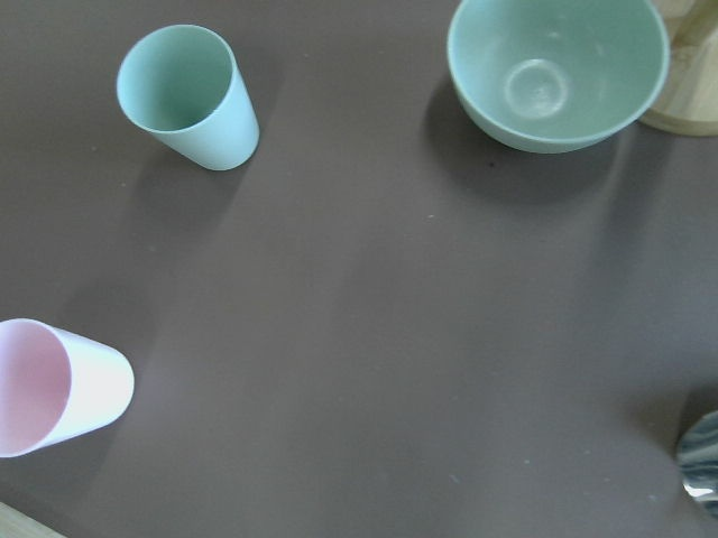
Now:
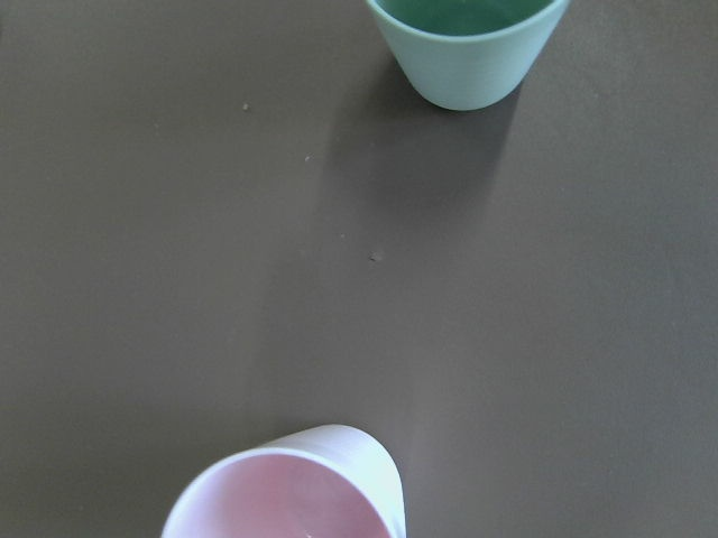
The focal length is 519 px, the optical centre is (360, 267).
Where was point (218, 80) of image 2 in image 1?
[81, 130]
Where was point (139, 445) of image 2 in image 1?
out of view
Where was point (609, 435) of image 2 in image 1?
[258, 367]
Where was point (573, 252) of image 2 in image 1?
[260, 259]
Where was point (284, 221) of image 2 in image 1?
[101, 220]
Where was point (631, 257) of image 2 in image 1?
[290, 265]
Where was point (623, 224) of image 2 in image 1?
[289, 246]
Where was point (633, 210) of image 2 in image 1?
[296, 239]
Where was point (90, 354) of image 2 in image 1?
out of view
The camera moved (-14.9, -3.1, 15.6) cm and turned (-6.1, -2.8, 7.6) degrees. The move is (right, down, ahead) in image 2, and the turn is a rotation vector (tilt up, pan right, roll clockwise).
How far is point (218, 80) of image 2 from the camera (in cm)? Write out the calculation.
Match in image 1: (81, 130)
Lens distortion: small
With the camera's turn undone = (81, 130) rotated by (6.1, 2.8, -7.6) degrees = (86, 111)
Parallax in x = 86 - 218 = -132 px
Pixels from centre = 86 - 360 = -274 px
Depth = (focal length * move right - pixels from centre * move ahead) / parallax = (519 * (-14.9) - (-274) * 15.6) / (-132) = (-7733.1 - (-4274.4)) / (-132) = -3458.7 / (-132) = 26.2 cm
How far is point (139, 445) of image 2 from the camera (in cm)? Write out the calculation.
Match in image 1: out of view, so can't triangulate
Depth ~ 25.2 cm
